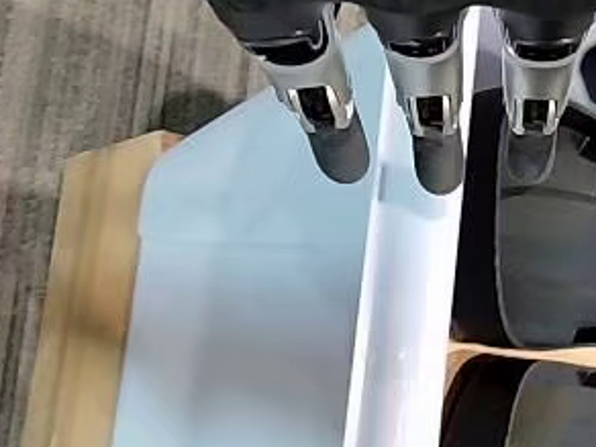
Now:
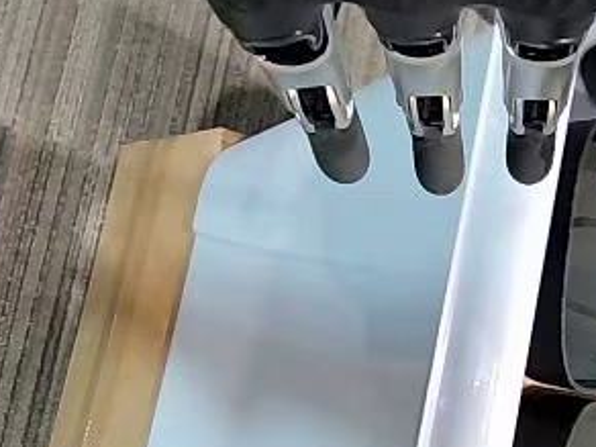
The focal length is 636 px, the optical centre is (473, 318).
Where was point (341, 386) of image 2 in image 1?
[287, 371]
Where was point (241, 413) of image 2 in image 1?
[197, 409]
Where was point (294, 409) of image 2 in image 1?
[246, 399]
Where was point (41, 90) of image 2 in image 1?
out of view
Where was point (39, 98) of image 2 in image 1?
out of view
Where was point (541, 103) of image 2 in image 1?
on the gripper
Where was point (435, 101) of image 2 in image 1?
on the gripper
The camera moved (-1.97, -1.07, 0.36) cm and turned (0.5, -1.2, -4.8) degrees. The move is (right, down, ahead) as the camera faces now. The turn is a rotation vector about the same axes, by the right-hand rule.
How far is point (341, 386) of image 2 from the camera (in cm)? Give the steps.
Match in image 1: (287, 371)
Lens distortion: small
Without the rotation = (287, 371) rotated by (-0.5, 1.2, 4.8) degrees = (297, 361)
Shift in x = 297 - 341 = -44 px
Pixels from centre = 297 - 473 = -176 px
Depth = (focal length × move right - pixels from centre × move ahead) / shift = (636 × (-1.97) - (-176) × 0.36) / (-44) = (-1252.92 - (-63.36)) / (-44) = -1189.56 / (-44) = 27.0 cm
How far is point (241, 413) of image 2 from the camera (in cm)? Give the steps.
Match in image 1: (197, 409)
Lens distortion: small
Without the rotation = (197, 409) rotated by (-0.5, 1.2, 4.8) degrees = (206, 391)
Shift in x = 206 - 241 = -35 px
Pixels from centre = 206 - 473 = -267 px
Depth = (focal length × move right - pixels from centre × move ahead) / shift = (636 × (-1.97) - (-267) × 0.36) / (-35) = (-1252.92 - (-96.12)) / (-35) = -1156.8 / (-35) = 33.1 cm
